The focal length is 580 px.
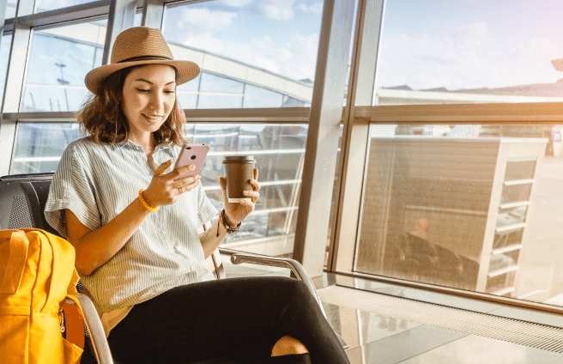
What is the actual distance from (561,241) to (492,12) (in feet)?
5.15

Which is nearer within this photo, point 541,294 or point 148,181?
point 148,181

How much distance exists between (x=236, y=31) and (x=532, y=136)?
107 inches

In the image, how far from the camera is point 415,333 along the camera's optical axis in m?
2.99

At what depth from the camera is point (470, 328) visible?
3.11 metres

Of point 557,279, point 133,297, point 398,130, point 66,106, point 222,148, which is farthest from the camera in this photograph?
point 66,106

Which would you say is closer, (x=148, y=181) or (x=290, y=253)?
(x=148, y=181)

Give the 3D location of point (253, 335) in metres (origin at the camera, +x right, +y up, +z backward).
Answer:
(-0.07, -0.38, -1.45)

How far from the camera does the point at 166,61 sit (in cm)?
166

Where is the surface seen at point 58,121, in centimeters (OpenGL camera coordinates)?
(-242, 66, -640)

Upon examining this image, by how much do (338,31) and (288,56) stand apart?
0.85m

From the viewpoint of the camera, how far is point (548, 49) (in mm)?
3657

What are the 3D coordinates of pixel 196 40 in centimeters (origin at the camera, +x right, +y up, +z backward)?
(-79, 131, -543)

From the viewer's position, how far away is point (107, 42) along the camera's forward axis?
5.50 m

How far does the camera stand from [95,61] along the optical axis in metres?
6.32

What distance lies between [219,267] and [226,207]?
0.29 meters

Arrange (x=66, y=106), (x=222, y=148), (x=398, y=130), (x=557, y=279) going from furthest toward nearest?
(x=66, y=106)
(x=222, y=148)
(x=398, y=130)
(x=557, y=279)

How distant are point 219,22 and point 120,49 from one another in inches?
148

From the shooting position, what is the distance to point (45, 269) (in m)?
1.21

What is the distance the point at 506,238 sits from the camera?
3.73 metres

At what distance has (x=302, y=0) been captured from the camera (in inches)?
187

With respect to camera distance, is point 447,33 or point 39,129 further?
point 39,129

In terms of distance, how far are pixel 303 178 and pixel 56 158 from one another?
144 inches
